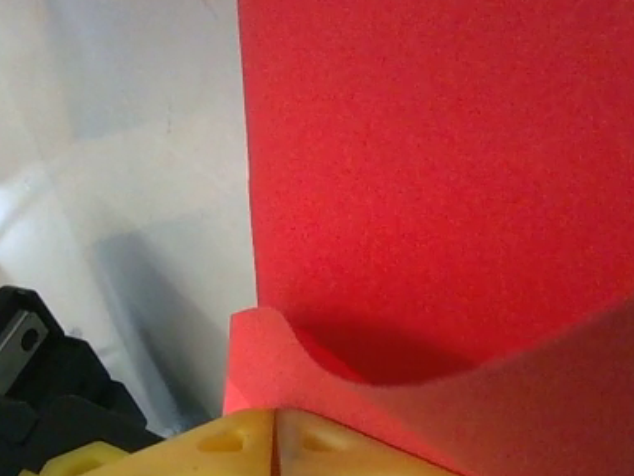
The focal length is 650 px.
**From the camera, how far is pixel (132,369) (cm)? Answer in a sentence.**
From where the picture was taken, pixel (132,369) is about 22.4 centimeters away.

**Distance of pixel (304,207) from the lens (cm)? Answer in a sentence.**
Along the camera's viewing axis, pixel (304,207) is 8.9 centimeters out.

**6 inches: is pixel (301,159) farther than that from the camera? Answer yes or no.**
no

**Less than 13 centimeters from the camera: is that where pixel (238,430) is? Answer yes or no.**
yes

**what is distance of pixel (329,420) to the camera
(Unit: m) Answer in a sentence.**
The distance from the camera to pixel (329,420) is 0.087 meters.

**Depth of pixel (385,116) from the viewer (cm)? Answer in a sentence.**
From where the picture was taken, pixel (385,116) is about 7.2 centimeters away.

